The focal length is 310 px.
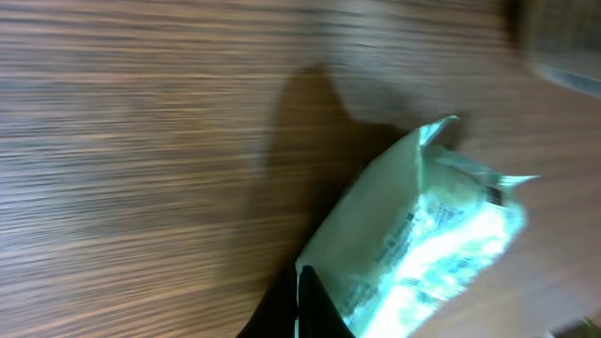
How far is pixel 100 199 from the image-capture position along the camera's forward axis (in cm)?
8.2

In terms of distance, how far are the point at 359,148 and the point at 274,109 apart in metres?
0.035

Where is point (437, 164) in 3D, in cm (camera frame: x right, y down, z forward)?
(4.6, -0.1, 9.9)

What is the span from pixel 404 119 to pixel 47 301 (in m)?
0.129

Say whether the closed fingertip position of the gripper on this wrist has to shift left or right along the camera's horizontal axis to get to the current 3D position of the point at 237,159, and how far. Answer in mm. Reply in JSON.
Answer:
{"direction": "left", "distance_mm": 18}

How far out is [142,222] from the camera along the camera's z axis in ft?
0.296

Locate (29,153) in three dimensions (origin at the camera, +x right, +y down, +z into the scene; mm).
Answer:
(-62, -3, 70)

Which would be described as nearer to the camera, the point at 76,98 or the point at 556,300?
the point at 76,98

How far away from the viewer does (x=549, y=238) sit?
213 mm

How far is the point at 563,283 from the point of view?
0.283 m

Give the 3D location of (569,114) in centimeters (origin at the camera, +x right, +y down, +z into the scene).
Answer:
(12.5, -2.5, 13.9)

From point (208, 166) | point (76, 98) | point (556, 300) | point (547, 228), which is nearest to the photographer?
point (76, 98)

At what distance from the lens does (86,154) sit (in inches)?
2.93

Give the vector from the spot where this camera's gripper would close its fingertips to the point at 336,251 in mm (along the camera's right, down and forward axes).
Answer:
(13, -8, 3)

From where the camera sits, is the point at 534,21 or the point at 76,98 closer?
the point at 76,98

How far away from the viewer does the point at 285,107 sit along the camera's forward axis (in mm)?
87

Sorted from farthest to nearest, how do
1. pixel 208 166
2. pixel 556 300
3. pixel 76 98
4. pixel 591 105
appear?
pixel 556 300, pixel 591 105, pixel 208 166, pixel 76 98

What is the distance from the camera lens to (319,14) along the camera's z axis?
7.6cm

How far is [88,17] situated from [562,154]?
0.674 ft

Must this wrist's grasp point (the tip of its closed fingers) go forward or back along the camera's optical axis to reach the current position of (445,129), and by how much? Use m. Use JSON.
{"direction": "forward", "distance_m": 0.020}

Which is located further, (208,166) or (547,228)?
(547,228)

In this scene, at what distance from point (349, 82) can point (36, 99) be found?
0.251ft

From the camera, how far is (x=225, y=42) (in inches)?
2.84

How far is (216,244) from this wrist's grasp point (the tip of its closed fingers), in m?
0.031

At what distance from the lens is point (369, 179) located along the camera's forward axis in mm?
101

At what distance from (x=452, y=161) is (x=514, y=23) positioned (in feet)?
0.162
